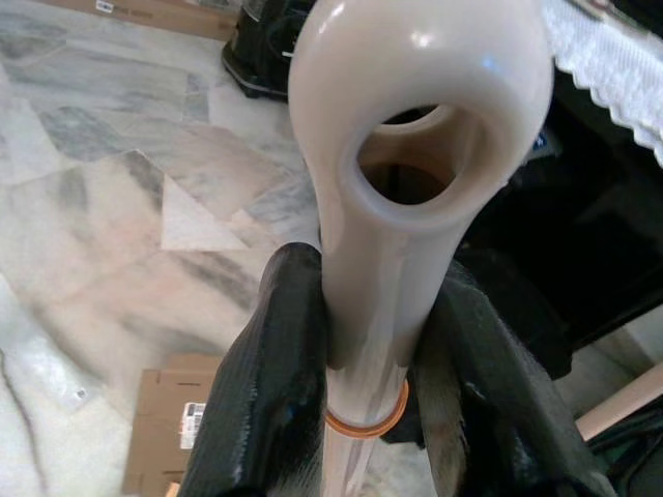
Tell me how far into the scene the point at (x=115, y=370) sits, measured from the camera. (in millimetres) Reply in plain English.
Answer:
772 mm or so.
Is the point at (x=134, y=184) set back farther from the camera than the point at (x=411, y=481)? True or false?
Answer:
true
Let me know whether the point at (x=631, y=287) is farther from the camera than 2000 mm. True or false?
Answer:
false
How far from the camera would you say the point at (x=370, y=276) is (millimetres)? Reply in plain English.
Answer:
Around 65 mm.
please estimate depth for the point at (x=451, y=184)
(in millimetres) Reply in plain English.
Answer:
The point at (x=451, y=184) sits about 62 mm away.
More than 32 mm between the camera and the point at (x=443, y=210)? True or false?
Answer:
true
Taking depth into account, what's the distance between the point at (x=631, y=287) and the point at (x=134, y=184) (millimetres)? Reply in plain English.
Answer:
Just about 1198 mm.
